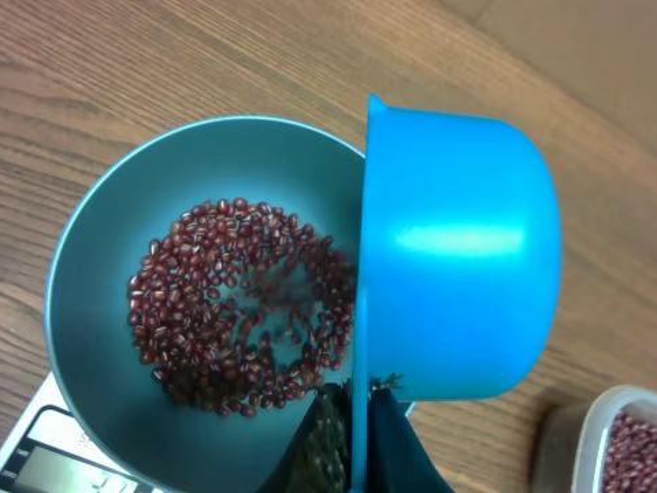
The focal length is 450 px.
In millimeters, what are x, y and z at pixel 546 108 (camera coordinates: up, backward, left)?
(133, -411, -212)

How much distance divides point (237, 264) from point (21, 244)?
0.414 feet

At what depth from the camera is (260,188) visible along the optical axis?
25.3cm

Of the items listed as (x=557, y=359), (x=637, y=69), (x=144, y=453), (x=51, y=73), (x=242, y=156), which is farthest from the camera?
(x=637, y=69)

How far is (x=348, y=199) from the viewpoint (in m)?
0.245

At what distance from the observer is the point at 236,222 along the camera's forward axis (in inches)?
9.78

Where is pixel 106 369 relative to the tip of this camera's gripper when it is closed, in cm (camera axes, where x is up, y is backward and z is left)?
(-1.8, -10.4, 10.3)

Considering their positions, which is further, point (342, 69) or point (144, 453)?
point (342, 69)

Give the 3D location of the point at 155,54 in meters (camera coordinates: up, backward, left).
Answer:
(0.132, -0.314, 0.118)

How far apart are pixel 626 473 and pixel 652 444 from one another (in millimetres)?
37

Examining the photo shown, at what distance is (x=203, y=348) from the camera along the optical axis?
0.757 ft

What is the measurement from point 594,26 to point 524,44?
11.6cm

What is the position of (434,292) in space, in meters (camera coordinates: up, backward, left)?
(-0.010, -0.096, -0.024)

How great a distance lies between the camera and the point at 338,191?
0.245 meters

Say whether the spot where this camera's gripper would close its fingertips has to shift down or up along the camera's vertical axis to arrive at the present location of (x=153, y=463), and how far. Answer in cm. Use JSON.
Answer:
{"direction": "down", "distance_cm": 4.9}

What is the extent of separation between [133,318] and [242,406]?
0.227 feet

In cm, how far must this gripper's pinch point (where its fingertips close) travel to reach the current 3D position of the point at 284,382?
15.4

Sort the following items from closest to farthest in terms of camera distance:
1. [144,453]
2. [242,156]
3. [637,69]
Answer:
[144,453] < [242,156] < [637,69]

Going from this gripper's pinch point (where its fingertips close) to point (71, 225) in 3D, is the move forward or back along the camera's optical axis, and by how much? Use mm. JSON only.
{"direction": "forward", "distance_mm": 83}

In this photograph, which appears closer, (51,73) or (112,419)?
(112,419)

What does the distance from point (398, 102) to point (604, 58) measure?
0.887 ft

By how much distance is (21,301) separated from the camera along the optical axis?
258 millimetres

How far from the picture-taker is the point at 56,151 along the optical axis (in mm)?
282

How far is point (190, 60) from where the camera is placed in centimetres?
32.0

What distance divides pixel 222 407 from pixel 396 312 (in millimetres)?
161

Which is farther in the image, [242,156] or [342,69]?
[342,69]

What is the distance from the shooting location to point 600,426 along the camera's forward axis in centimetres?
26.4
